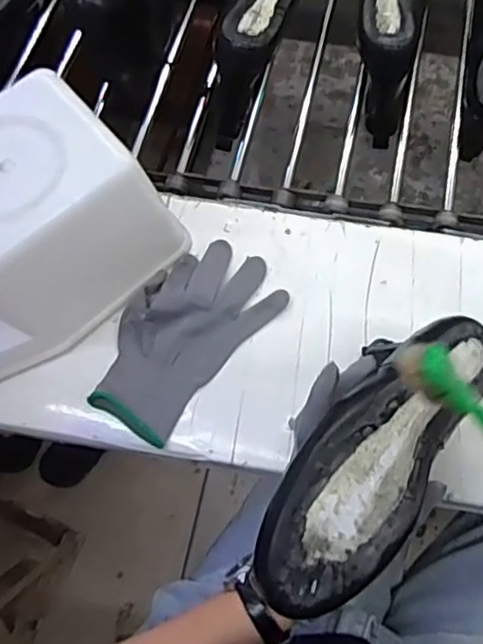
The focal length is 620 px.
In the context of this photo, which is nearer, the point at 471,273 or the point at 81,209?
the point at 81,209

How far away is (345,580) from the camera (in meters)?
0.350

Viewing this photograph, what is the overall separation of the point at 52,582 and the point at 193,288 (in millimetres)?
949

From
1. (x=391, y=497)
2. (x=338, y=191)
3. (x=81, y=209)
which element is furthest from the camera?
(x=338, y=191)

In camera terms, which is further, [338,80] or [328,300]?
[338,80]

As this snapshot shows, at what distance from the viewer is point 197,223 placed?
60.9 centimetres

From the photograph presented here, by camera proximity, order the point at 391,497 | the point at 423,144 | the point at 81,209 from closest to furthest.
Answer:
1. the point at 391,497
2. the point at 81,209
3. the point at 423,144

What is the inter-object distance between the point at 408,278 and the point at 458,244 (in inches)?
2.33

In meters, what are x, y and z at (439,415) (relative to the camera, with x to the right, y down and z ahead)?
(0.128, 0.058, 0.400)

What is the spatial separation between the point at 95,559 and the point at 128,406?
863mm

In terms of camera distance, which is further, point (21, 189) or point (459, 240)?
point (459, 240)

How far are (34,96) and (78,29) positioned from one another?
0.302m

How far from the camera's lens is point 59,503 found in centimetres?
136.6

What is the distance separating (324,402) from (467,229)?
0.315 m

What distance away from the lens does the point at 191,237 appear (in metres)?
0.603

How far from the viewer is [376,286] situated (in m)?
0.569

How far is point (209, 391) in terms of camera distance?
0.566 metres

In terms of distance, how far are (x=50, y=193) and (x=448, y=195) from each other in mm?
392

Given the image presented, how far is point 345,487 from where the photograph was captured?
0.356m

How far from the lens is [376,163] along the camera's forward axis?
2.654 ft

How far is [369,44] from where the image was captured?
60.4 cm

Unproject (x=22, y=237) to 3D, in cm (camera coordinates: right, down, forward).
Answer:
(-14.7, -6.2, 45.0)

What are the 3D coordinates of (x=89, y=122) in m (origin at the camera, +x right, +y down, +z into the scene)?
(-0.113, -0.152, 0.470)
